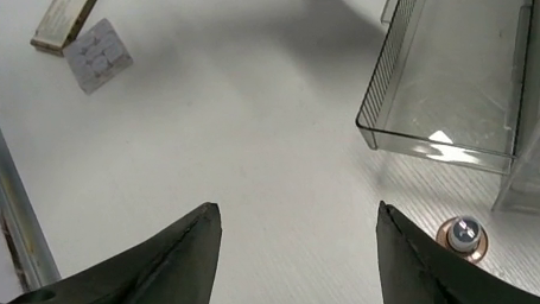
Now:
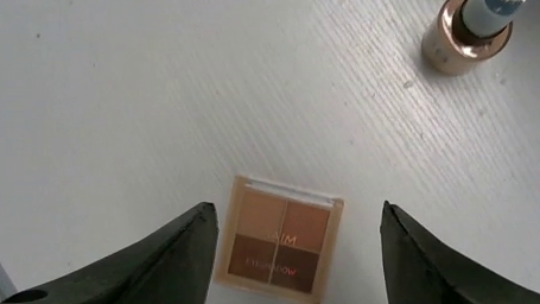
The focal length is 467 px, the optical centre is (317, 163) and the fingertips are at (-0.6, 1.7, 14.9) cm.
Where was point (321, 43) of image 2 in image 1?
[363, 256]
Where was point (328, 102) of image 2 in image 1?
[372, 299]
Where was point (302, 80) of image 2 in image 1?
[351, 284]
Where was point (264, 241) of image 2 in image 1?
out of view
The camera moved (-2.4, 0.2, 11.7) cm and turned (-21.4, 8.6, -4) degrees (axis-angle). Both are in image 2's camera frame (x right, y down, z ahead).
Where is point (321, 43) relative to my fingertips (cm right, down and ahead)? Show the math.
Match in image 1: (363, 256)
Lens distortion: small
Corrected for the turn = (363, 256) rotated by (21.4, -8.6, 4) degrees = (292, 80)
Disparity in y = 80 - 43 = 37 px
Pixels from centre = 80 - 163 = -83 px
Depth = (focal length * move down - pixels from centre * move ahead) / disparity = (467 * 0.2 - (-83) * 11.7) / 37 = (93.4 - (-971.1)) / 37 = 1064.5 / 37 = 28.8 cm
Right of the camera = (x - centre x) * depth / focal length = (321 - 317) * 28.8 / 467 = 0.2 cm
Down from the camera = (y - centre y) * depth / focal length = (43 - 163) * 28.8 / 467 = -7.4 cm
Offset = (right, down, depth) - fingertips = (0.2, -7.4, 28.8) - (-0.6, 1.7, 14.9) = (0.8, -9.1, 13.9) cm
Between the fingers? no
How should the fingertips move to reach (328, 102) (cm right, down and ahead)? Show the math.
Match in image 1: (372, 299)
Lens distortion: small
Corrected for the turn = (372, 299) rotated by (21.4, -8.6, 4) degrees = (297, 121)
Disparity in x = 297 - 328 = -31 px
Pixels from centre = 297 - 317 = -20 px
Depth = (focal length * move right - pixels from centre * move ahead) / disparity = (467 * (-2.4) - (-20) * 11.7) / (-31) = (-1120.8 - (-234)) / (-31) = -886.8 / (-31) = 28.6 cm
Right of the camera = (x - centre x) * depth / focal length = (328 - 317) * 28.6 / 467 = 0.7 cm
Down from the camera = (y - centre y) * depth / focal length = (102 - 163) * 28.6 / 467 = -3.7 cm
Offset = (right, down, depth) - fingertips = (0.7, -3.7, 28.6) - (-0.6, 1.7, 14.9) = (1.3, -5.4, 13.7) cm
Between the fingers? no
